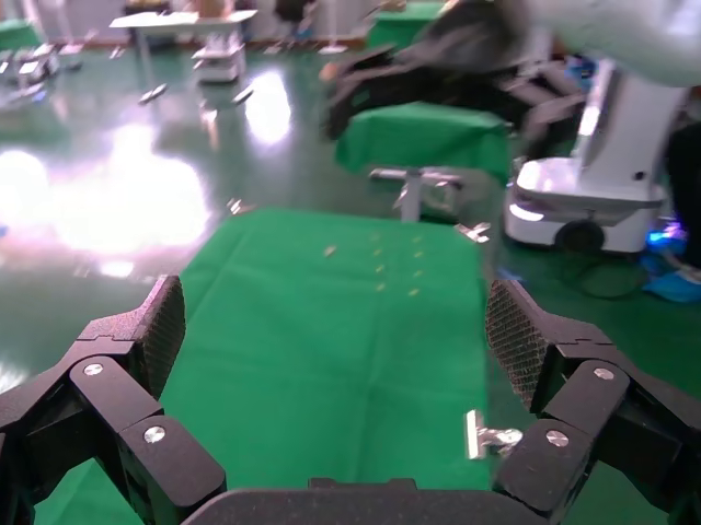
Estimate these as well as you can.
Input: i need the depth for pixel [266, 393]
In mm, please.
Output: Around 668 millimetres.
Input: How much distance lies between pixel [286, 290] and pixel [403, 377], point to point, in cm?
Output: I get 26.8 centimetres.
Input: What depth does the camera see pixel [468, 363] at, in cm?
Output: Looks like 74.8 centimetres.
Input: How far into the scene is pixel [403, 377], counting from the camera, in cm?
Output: 71.5 centimetres from the camera.
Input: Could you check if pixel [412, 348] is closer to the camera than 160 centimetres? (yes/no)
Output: yes
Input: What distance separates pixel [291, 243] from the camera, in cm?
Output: I'd say 97.6 centimetres.
